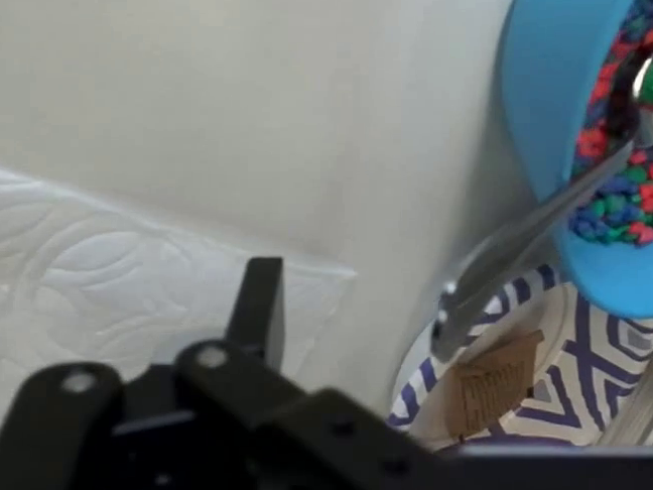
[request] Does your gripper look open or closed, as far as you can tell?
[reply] Hard to tell from here
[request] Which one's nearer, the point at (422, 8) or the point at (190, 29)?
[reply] the point at (190, 29)
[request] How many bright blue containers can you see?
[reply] There is one bright blue container.
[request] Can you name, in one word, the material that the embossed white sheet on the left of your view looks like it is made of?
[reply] Paper
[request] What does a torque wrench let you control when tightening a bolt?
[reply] How tightly it's turned
